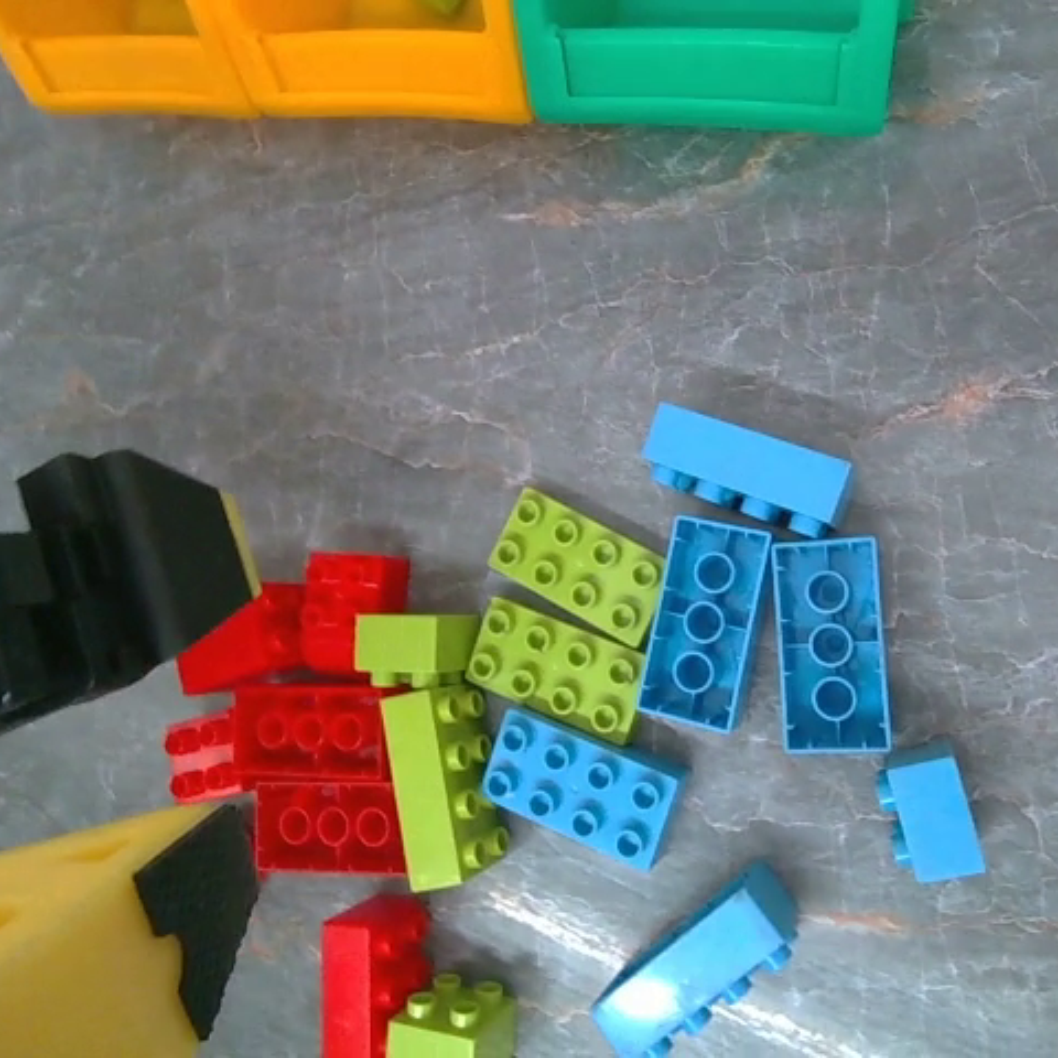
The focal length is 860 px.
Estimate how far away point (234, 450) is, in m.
0.36
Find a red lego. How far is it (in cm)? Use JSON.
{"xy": [378, 968], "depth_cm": 28.5}
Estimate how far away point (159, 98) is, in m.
0.35
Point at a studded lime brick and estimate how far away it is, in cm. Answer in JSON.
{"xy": [565, 556], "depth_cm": 30.2}
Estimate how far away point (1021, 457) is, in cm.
27.1
